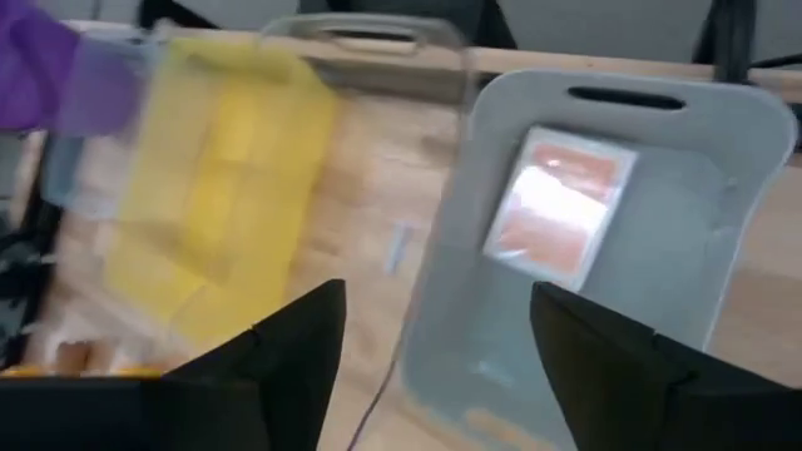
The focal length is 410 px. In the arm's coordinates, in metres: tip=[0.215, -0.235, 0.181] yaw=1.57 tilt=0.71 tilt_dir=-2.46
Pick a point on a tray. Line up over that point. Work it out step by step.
Tray: at (671, 226)
Where the gripper would land: (549, 297)
Offset right in the image ≈ 0.073 m
Offset up in the image ≈ 0.042 m
Image right, in the arm's axes = (cos(yaw), sin(yaw)) = (cos(1.57), sin(1.57)) = (0.001, 1.000)
Image up, in the arm's axes = (-sin(yaw), cos(yaw)) = (-1.000, 0.001)
Move = offset right × image right + offset up × image up = 0.073 × (0.001, 1.000) + 0.042 × (-1.000, 0.001) = (-0.042, 0.073) m
New position = tip + move = (0.215, -0.235) + (-0.042, 0.073) = (0.173, -0.162) m
Distance to move = √((-0.042)² + 0.073²) = 0.084 m
Lined up already (within 0.02 m)? 0.084 ≥ 0.02, so no
